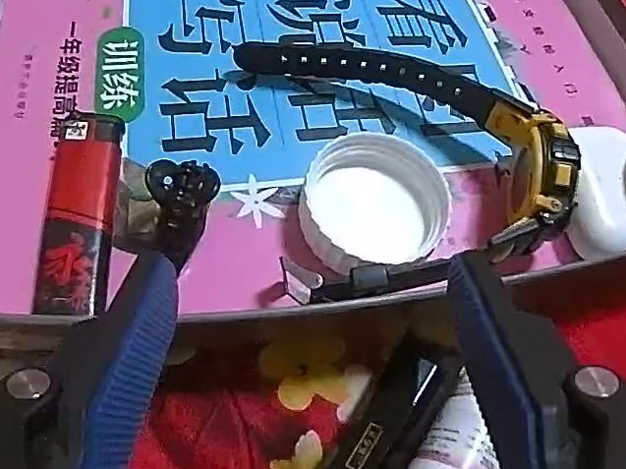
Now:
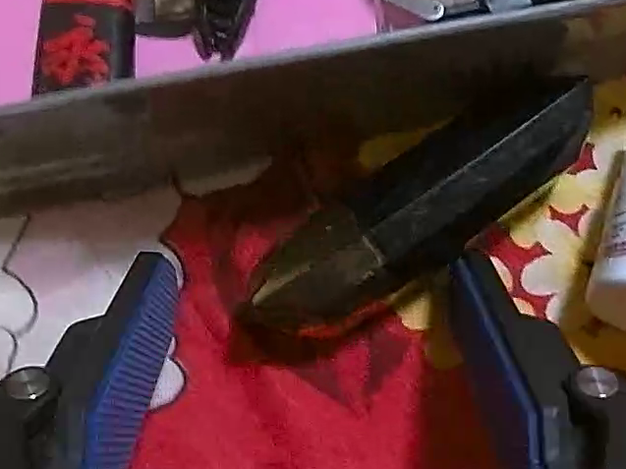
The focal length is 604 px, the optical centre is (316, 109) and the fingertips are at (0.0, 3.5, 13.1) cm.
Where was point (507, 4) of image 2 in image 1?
[370, 281]
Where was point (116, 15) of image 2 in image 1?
[99, 236]
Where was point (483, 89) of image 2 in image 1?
[353, 336]
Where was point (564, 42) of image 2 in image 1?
[412, 314]
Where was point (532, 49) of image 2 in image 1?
[385, 315]
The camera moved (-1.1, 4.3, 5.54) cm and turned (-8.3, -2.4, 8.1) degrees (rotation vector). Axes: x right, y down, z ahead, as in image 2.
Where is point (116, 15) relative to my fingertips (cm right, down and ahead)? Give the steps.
Match in image 1: (99, 236)
Lens distortion: too large to triangulate
Estimated depth ≈ 12.8 cm
Right of the camera ≈ -4.5 cm
Down from the camera ≈ -2.1 cm
From the fingertips = (right, down, depth) - fingertips = (-4.5, -2.1, 12.8) - (0.0, 3.5, 13.1) = (-4.5, -5.6, -0.3) cm
Is that point where the fingertips would close? no
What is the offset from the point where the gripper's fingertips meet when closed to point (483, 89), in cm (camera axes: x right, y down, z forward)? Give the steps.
Match in image 1: (353, 336)
Lens distortion: too large to triangulate
Estimated depth ≈ 12.8 cm
Right of the camera = (x - centre x) * depth / focal length = (483 - 316) * 12.8 / 604 = 3.5 cm
Down from the camera = (y - centre y) * depth / focal length = (89 - 109) * 12.8 / 604 = -0.4 cm
From the fingertips = (right, down, depth) - fingertips = (3.5, -0.4, 12.8) - (0.0, 3.5, 13.1) = (3.5, -3.9, -0.3) cm
Is that point where the fingertips would close? no
